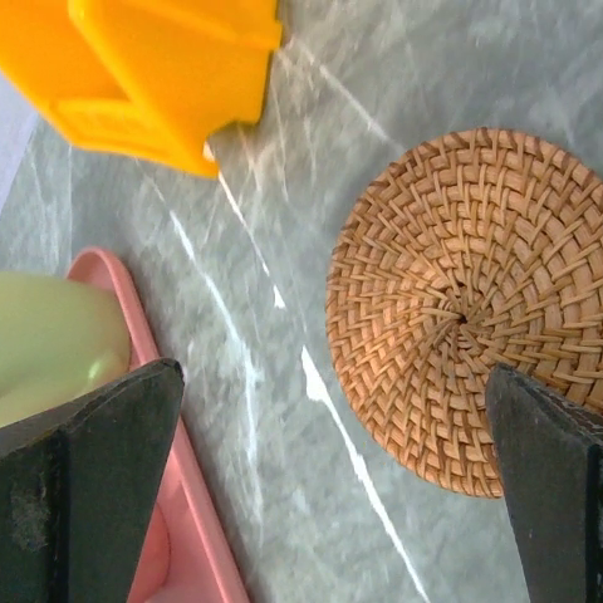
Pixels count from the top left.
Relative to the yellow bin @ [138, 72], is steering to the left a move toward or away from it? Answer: toward
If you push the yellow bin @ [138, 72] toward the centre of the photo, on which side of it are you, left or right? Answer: left
